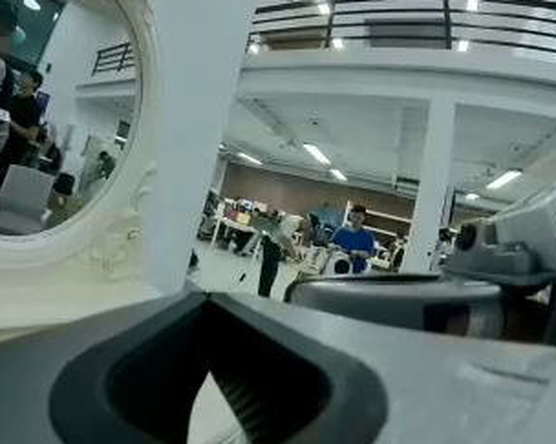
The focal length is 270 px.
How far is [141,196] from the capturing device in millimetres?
620

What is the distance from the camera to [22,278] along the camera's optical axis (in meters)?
0.409

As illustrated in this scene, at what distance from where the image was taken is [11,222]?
37.6 cm

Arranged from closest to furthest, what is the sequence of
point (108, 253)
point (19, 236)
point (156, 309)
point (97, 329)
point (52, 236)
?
1. point (97, 329)
2. point (156, 309)
3. point (19, 236)
4. point (52, 236)
5. point (108, 253)

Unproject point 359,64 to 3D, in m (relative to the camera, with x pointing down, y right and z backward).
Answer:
(-1.430, 0.837, -2.380)

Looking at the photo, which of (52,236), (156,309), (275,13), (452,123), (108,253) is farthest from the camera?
(275,13)

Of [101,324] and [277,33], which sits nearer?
[101,324]

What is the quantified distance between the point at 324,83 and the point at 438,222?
1.616 metres

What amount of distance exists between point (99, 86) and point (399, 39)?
3.080m

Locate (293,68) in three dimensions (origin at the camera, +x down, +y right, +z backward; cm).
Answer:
(-157.8, 22.5, -263.8)

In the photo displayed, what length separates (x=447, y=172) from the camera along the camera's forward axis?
218.2 centimetres

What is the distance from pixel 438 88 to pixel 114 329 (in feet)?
9.312

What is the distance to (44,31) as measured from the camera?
305mm

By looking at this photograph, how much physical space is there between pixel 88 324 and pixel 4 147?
0.515 m

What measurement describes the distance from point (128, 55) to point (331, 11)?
3097 mm

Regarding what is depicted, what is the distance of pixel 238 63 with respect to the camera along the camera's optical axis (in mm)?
913

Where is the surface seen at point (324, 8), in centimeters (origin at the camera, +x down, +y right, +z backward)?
(-241.5, 68.1, -267.0)

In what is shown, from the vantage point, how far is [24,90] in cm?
32.3

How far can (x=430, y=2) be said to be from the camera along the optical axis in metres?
2.275

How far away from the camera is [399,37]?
245.2 cm

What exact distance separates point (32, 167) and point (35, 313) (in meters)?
0.280

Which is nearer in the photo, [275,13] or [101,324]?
[101,324]

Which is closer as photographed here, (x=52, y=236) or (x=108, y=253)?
(x=52, y=236)
